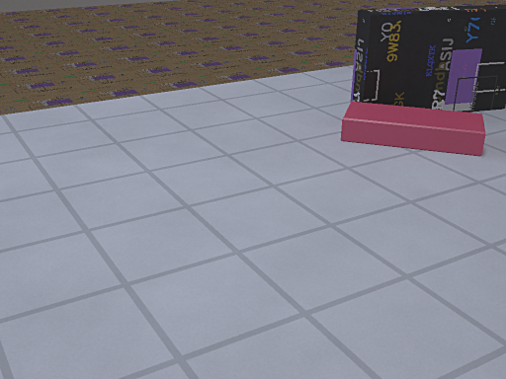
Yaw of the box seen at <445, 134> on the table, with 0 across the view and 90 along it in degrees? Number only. 16
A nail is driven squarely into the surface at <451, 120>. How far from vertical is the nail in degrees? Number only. 0
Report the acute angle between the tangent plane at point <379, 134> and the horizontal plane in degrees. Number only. 90
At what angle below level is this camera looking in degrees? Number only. 25
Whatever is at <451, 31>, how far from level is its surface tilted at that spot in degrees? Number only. 90
